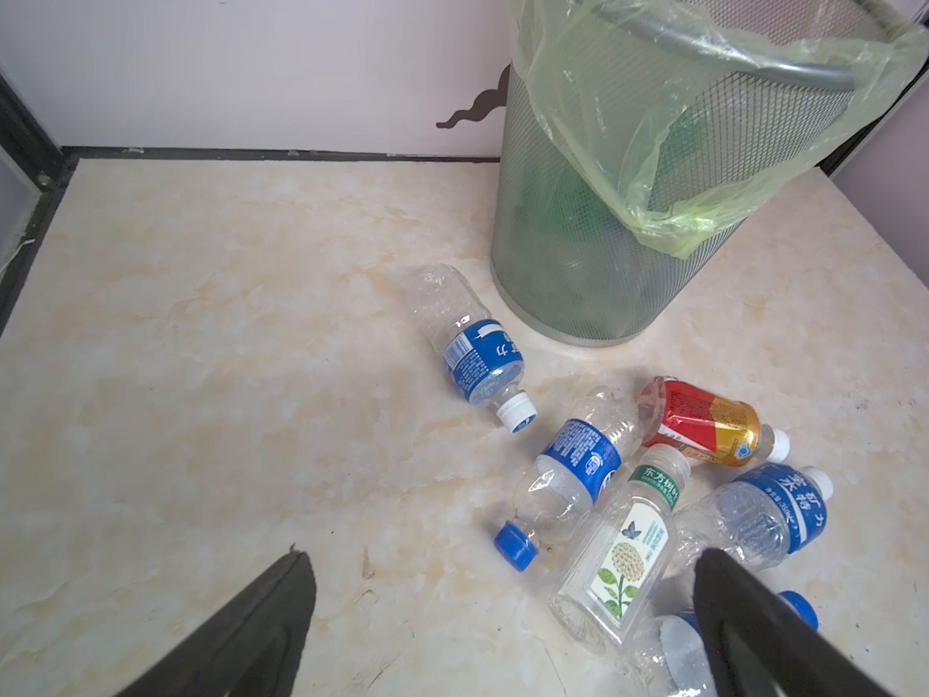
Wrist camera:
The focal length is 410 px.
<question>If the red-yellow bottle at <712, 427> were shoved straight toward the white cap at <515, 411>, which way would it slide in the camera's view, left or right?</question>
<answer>left</answer>
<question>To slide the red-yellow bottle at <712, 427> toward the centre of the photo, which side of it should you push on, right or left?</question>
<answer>right</answer>
